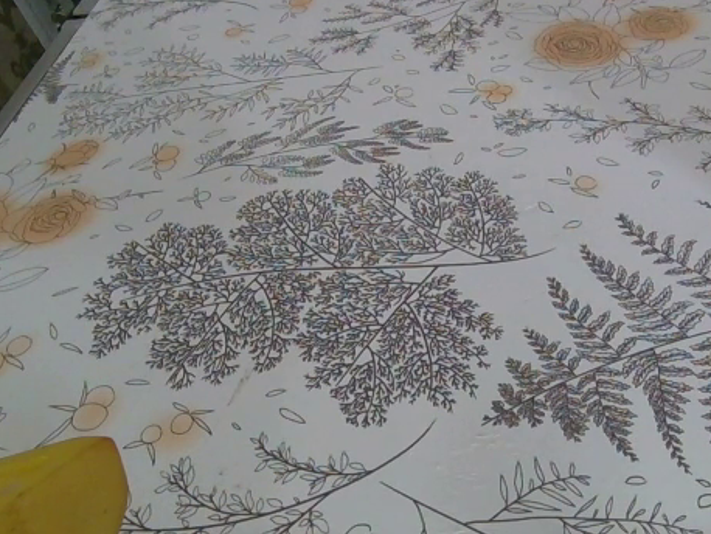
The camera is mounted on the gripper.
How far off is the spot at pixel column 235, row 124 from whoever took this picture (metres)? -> Looks like 0.276 m.
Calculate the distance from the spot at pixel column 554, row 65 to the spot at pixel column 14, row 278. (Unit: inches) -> About 9.4 in, straight-line.
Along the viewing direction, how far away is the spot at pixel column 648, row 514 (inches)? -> The spot at pixel column 648, row 514 sits about 5.7 in away.
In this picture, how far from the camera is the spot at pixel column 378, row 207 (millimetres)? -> Maybe 228 mm.
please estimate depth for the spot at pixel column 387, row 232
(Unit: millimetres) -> It's about 219 mm away.
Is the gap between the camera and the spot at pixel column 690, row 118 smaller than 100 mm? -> No.
